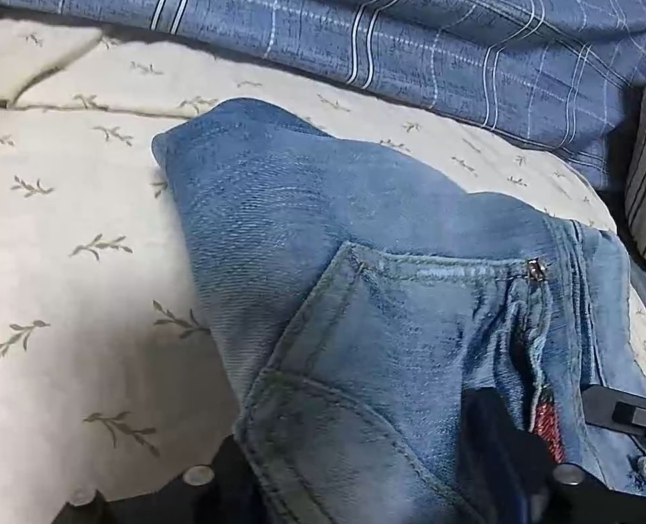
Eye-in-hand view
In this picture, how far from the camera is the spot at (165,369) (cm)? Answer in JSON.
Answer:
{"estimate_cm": 13.6}
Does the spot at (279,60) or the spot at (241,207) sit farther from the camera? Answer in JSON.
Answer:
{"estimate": "spot at (279,60)"}
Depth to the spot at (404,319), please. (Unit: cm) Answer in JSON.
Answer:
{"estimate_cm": 11.6}
